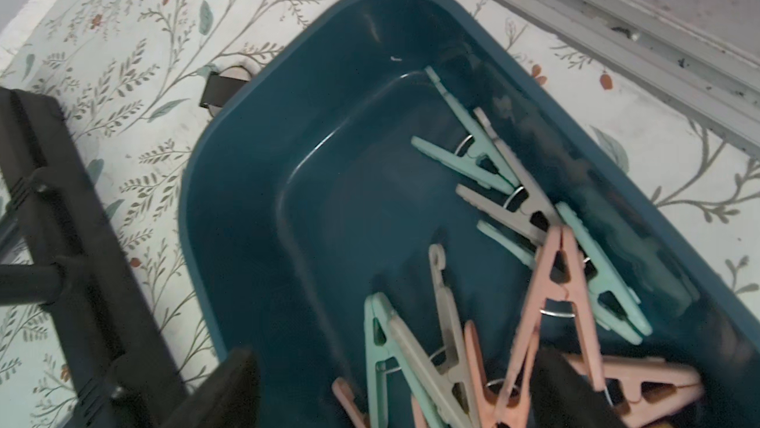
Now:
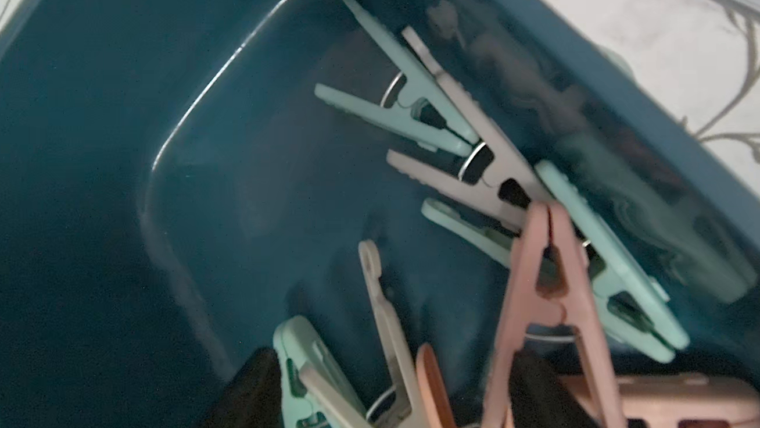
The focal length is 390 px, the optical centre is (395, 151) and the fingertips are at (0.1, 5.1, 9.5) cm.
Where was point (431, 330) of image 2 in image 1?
[475, 312]
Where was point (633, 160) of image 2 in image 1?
[619, 208]
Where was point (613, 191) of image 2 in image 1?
[606, 225]
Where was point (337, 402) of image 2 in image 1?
[407, 349]
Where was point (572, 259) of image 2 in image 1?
[574, 260]
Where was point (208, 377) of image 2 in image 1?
[313, 328]
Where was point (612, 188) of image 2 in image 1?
[605, 223]
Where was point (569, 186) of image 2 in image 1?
[577, 219]
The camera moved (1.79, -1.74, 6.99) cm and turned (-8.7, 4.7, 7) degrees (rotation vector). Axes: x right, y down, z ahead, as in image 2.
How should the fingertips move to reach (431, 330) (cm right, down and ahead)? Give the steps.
Same point in image 1: (475, 312)
Lens distortion: small
With the camera's turn undone = (475, 312) rotated by (8.7, -4.7, -7) degrees = (454, 236)
Parallax in y = 236 - 330 = -94 px
Pixels from centre = 236 - 151 = 85 px
Depth = (focal length · move down - pixels from centre · move ahead) / parallax = (390 · (-1.74) - 85 · 6.99) / (-94) = (-678.6 - 594.15) / (-94) = -1272.75 / (-94) = 13.5 cm
Right of the camera ≈ 1.2 cm
Down from the camera ≈ 5.8 cm
From the fingertips = (right, down, depth) - fingertips = (1.2, 5.8, 13.5) - (0.1, 5.1, 9.5) = (1.1, 0.7, 4.0) cm
Between the fingers? no
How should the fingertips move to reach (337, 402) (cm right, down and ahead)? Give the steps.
Same point in image 1: (407, 349)
Lens distortion: small
With the camera's turn undone = (407, 349) rotated by (8.7, -4.7, -7) degrees = (394, 278)
Parallax in y = 278 - 402 = -124 px
Pixels from centre = 278 - 151 = 127 px
Depth = (focal length · move down - pixels from centre · move ahead) / parallax = (390 · (-1.74) - 127 · 6.99) / (-124) = (-678.6 - 887.73) / (-124) = -1566.33 / (-124) = 12.6 cm
Right of the camera ≈ -1.9 cm
Down from the camera ≈ 7.5 cm
From the fingertips = (right, down, depth) - fingertips = (-1.9, 7.5, 12.6) - (0.1, 5.1, 9.5) = (-2.0, 2.4, 3.1) cm
Between the fingers? no
